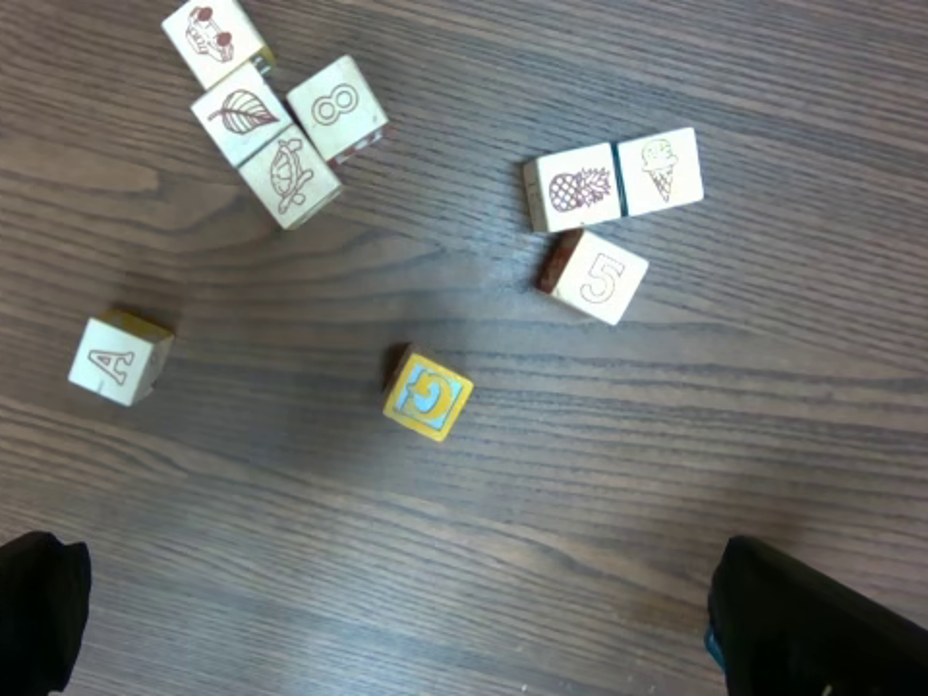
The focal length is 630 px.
<question>The yellow cube @ (432, 389) — how wide is it in reality in inches?</question>
<answer>The real width of the yellow cube @ (432, 389) is roughly 1.2 in.</answer>
<question>Estimate how far from the lens the yellow cube @ (432, 389) is. [inches]</question>
<answer>In camera coordinates, the yellow cube @ (432, 389) has a depth of 10.4 in.</answer>
